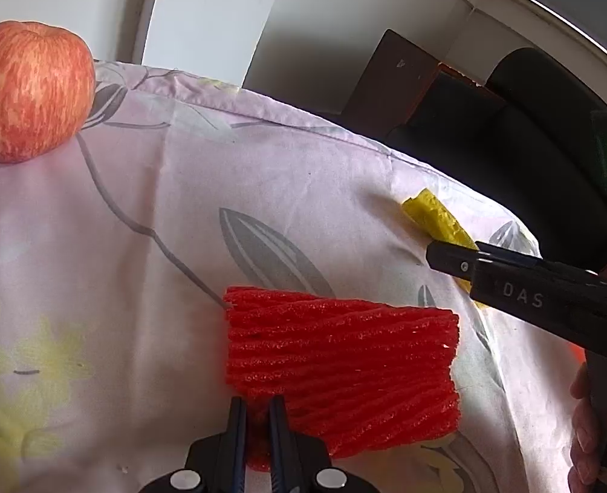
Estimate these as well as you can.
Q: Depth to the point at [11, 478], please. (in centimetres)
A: ~6.8 cm.
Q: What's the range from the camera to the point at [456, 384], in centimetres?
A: ~17.7 cm.
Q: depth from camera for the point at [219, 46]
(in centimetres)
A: ~77.6 cm.
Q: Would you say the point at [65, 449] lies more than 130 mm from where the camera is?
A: No.
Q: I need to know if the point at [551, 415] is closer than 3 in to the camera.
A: No.
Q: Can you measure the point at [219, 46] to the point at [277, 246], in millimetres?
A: ~780 mm.
